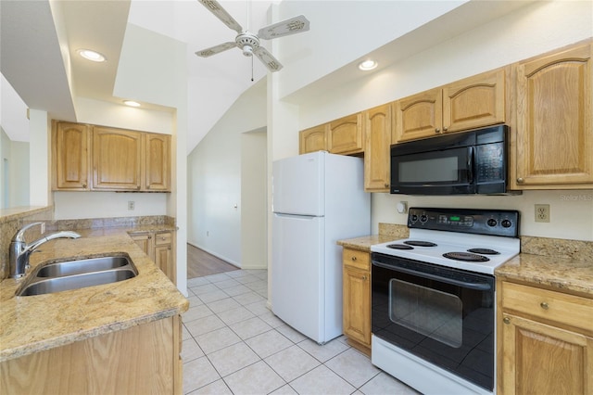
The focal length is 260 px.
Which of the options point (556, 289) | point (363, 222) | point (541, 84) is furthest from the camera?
point (363, 222)

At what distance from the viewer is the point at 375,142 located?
2311 mm

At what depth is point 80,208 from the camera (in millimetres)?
3176

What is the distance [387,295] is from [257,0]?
315 cm

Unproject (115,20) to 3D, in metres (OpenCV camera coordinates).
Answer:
(-1.03, -1.01, 1.49)

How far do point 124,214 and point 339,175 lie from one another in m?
2.87

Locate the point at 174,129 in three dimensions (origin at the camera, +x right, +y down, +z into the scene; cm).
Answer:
(-159, -89, 342)

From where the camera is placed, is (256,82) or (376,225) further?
(256,82)

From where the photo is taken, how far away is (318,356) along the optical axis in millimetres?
2135

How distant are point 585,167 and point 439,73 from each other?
114 centimetres

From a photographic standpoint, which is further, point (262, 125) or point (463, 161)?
point (262, 125)

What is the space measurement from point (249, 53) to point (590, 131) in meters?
2.16

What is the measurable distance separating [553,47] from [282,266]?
2.55 m

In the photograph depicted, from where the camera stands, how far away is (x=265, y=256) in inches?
187

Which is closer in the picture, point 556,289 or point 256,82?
point 556,289

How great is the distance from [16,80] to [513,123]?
10.6ft

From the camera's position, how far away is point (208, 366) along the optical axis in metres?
2.00

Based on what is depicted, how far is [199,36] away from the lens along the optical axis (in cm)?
320

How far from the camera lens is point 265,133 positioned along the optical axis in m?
4.70

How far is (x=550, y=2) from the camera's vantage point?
156cm

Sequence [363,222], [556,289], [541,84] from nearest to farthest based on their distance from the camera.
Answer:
1. [556,289]
2. [541,84]
3. [363,222]

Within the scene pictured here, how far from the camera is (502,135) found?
5.13 feet

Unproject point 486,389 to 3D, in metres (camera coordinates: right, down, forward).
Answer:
(1.02, 1.03, 1.40)
